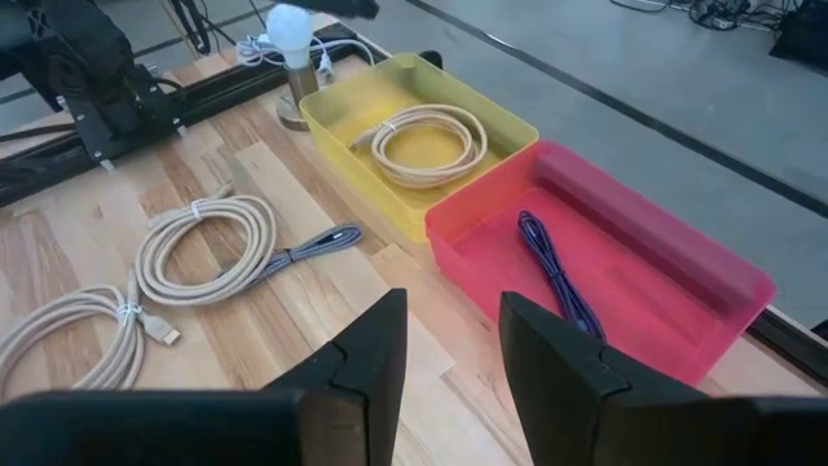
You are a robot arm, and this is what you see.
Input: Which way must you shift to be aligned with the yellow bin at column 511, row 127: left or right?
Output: right
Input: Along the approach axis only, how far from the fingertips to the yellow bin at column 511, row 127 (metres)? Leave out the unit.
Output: 0.419
